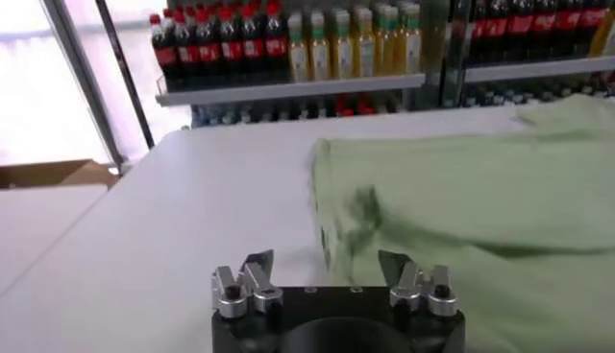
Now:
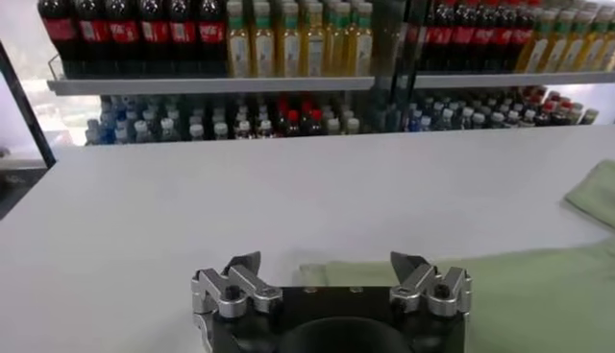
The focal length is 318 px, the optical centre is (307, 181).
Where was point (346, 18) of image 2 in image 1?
[395, 21]
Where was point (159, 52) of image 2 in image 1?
[235, 67]
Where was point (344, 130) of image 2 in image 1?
hidden
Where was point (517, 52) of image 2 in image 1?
[590, 35]
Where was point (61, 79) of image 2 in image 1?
[165, 93]
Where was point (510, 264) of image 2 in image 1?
[486, 197]
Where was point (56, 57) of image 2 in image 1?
[162, 76]
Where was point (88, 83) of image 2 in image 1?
[183, 96]
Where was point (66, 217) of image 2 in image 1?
[167, 168]
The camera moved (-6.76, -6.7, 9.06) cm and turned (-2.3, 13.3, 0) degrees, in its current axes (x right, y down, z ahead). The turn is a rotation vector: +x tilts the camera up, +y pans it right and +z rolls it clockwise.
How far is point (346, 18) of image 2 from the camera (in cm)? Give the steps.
In image 1: (395, 21)
Lens distortion: small
Corrected for the turn = (395, 21) rotated by (2.3, -13.3, 0) degrees = (320, 11)
Disparity in x = 320 - 346 = -26 px
Pixels from centre = 320 - 307 = 13 px
Depth = (focal length * move right - pixels from centre * move ahead) / disparity = (318 * (-6.76) - 13 * 9.06) / (-26) = (-2149.68 - 117.78) / (-26) = -2267.46 / (-26) = 87.2 cm
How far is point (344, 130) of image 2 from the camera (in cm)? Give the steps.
In image 1: hidden, so can't triangulate
Estimated depth ~ 106.8 cm
